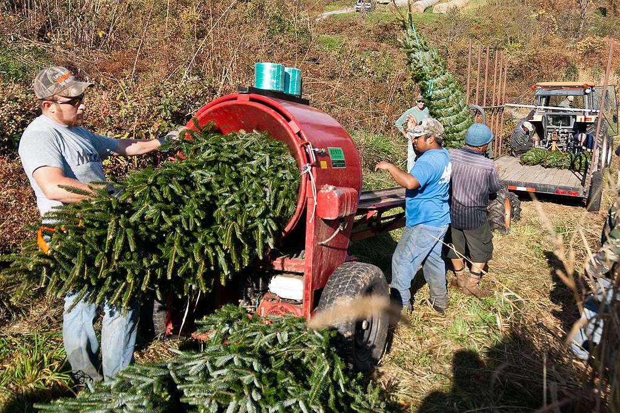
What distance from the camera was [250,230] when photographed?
9.59 ft

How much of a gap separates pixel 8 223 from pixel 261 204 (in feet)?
8.59

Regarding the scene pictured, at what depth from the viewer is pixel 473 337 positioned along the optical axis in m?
4.16

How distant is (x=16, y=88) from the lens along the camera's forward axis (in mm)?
4926

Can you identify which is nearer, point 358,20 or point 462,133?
point 462,133

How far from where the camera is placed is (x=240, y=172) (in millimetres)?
3051

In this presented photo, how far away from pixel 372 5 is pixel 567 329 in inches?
961

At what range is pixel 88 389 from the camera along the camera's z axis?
2.91 metres

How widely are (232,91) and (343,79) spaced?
185 inches

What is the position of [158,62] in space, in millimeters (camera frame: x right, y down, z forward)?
(-2466, -2348, 7582)

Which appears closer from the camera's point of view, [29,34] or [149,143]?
[149,143]

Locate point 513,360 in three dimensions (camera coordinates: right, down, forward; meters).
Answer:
(1.60, 1.20, 3.65)

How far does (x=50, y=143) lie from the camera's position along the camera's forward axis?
282 centimetres

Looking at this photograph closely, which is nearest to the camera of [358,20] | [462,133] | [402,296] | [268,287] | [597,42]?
[268,287]

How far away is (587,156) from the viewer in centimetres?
860

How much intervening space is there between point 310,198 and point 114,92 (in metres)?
3.55

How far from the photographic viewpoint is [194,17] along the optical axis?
865cm

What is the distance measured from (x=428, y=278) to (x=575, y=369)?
76.2 inches

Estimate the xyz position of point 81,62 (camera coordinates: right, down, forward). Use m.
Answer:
(-3.71, -2.34, 7.57)

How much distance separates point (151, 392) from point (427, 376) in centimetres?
214

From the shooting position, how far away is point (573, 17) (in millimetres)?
27328

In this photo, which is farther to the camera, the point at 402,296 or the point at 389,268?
the point at 389,268

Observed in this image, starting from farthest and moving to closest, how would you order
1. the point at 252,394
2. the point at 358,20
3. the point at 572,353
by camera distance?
the point at 358,20 > the point at 572,353 > the point at 252,394
